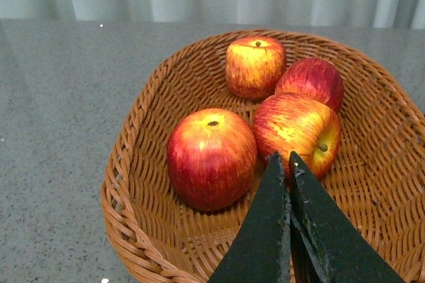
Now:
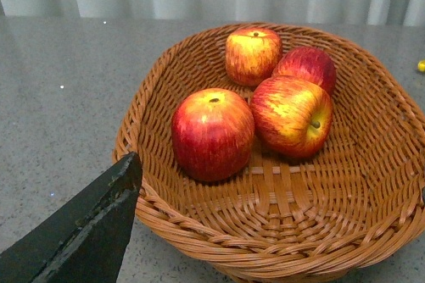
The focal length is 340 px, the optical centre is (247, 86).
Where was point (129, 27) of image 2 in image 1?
[126, 31]
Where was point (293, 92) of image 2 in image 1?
[298, 114]
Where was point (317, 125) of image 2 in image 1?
[324, 148]
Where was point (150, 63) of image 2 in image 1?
[147, 73]
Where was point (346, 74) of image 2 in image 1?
[354, 86]
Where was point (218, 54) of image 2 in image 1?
[218, 64]
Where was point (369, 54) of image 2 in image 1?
[378, 66]
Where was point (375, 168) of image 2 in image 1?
[387, 194]
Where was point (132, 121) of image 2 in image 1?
[124, 146]
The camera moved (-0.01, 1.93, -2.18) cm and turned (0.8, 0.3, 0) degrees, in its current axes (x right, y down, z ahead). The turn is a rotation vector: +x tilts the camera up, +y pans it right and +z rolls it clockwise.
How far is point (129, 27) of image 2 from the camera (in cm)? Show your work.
Same point in image 1: (126, 31)
Lens distortion: small
Corrected for the turn = (126, 31) rotated by (-0.8, -0.3, 0) degrees = (124, 36)
Shift in y = 36 - 27 = 9 px, too small to triangulate
Estimated depth ≈ 62.7 cm
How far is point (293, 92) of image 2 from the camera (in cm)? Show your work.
Same point in image 1: (298, 114)
Lens distortion: small
Corrected for the turn = (298, 114) rotated by (-0.8, -0.3, 0) degrees = (296, 119)
Shift in y = 119 - 92 = 27 px
Pixels from centre = 119 - 86 = 33 px
Depth = (focal length · move down - pixels from centre · move ahead) / shift = (340 · 1.93 - 33 · (-2.18)) / 27 = (656.2 - (-71.94)) / 27 = 728.14 / 27 = 27.0 cm
